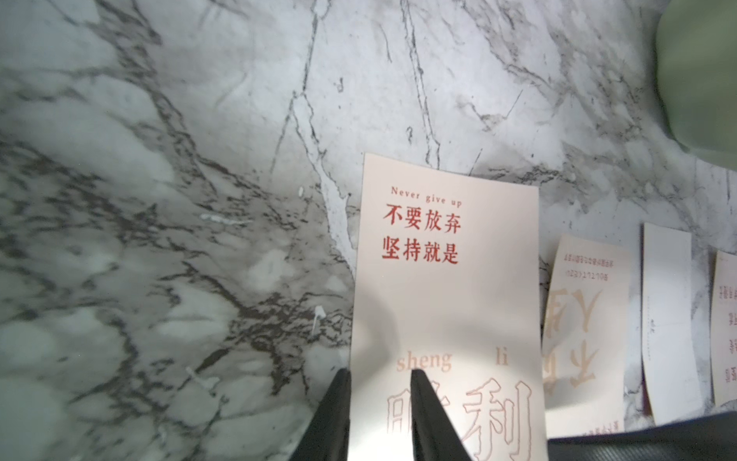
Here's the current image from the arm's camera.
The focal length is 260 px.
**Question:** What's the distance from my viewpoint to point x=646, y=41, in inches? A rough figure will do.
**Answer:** 8 in or so.

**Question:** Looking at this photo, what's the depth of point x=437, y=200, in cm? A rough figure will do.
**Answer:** The camera is 11 cm from point x=437, y=200.

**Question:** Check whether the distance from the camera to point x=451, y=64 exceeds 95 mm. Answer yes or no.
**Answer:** Yes

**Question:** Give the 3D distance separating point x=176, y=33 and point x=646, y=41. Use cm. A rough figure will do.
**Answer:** I'd say 31 cm.

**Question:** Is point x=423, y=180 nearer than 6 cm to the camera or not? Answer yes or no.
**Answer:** No

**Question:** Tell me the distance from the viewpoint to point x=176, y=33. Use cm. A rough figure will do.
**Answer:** Its depth is about 8 cm.

